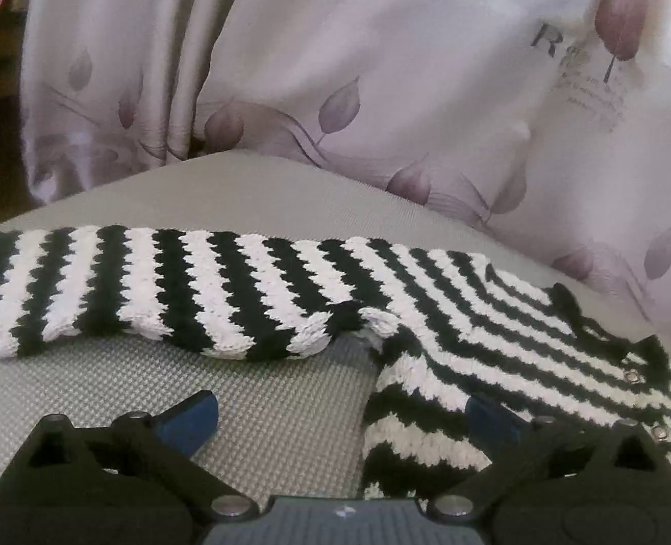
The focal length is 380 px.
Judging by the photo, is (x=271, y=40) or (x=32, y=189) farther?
(x=32, y=189)

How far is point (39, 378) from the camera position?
140 millimetres

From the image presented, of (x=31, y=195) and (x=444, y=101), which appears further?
(x=31, y=195)

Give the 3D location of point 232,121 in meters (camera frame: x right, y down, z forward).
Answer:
(-0.150, -0.224, 0.513)

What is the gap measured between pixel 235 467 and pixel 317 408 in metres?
0.054

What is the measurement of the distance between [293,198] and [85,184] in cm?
56.2

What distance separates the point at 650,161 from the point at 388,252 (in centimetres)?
43.2

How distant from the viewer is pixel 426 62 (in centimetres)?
44.0

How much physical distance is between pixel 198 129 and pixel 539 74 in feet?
1.590

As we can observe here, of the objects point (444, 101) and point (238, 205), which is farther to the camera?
point (444, 101)

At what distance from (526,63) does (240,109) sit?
1.314 ft

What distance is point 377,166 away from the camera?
526 millimetres

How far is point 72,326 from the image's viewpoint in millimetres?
147

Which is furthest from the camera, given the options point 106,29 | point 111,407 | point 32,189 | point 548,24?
point 32,189

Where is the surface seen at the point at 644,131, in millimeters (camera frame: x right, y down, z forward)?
(410, -200, 354)

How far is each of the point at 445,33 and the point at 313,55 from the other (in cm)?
17.9

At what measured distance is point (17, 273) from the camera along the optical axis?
0.550 feet

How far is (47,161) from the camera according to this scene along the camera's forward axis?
0.593m

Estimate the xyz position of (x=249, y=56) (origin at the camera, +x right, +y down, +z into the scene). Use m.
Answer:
(-0.118, -0.301, 0.454)

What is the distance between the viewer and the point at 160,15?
42.2 cm

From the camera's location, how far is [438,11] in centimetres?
40.1

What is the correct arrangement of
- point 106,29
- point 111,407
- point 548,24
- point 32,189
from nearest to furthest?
point 111,407, point 548,24, point 106,29, point 32,189

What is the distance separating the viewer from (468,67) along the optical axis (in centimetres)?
42.5
